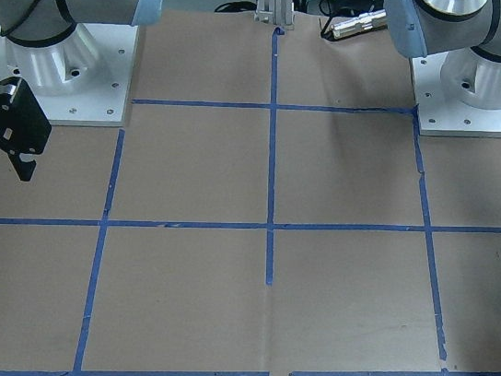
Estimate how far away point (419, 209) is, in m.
0.999
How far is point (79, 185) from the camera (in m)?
0.993
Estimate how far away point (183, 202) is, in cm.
98.7
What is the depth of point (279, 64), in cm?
114.1
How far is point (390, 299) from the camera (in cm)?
91.7
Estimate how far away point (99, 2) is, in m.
0.925
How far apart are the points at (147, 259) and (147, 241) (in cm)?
2.9
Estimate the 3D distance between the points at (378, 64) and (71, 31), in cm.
51.5
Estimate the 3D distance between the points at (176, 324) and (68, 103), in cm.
44.7
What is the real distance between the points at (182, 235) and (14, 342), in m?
0.272
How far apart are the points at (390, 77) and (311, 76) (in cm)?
14.1
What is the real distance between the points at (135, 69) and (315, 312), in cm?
56.1
